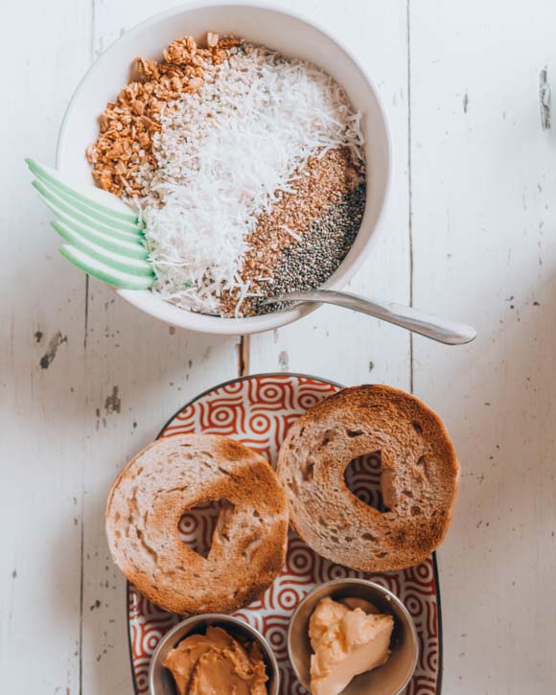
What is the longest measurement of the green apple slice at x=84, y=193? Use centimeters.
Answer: 6.9 centimeters
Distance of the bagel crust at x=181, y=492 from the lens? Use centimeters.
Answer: 66.0 centimeters
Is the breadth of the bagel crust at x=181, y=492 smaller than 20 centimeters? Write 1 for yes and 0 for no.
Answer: 1
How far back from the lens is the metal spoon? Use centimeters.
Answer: 58.3 centimeters
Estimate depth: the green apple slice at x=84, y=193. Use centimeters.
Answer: 60.7 centimeters
